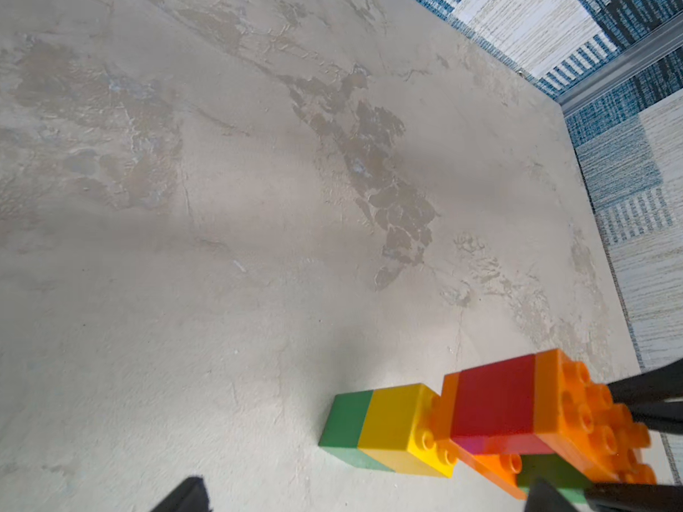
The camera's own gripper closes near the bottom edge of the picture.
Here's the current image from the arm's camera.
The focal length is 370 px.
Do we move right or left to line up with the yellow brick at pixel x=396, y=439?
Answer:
Right.
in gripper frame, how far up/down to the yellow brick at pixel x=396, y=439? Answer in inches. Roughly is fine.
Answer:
Down: 2 inches.
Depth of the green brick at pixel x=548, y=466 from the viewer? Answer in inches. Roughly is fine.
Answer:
About 6 inches.
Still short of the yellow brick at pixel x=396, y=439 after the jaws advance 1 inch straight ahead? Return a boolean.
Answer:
True
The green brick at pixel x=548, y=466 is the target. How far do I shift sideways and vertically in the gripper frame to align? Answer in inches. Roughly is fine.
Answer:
Right: 3 inches and down: 2 inches.
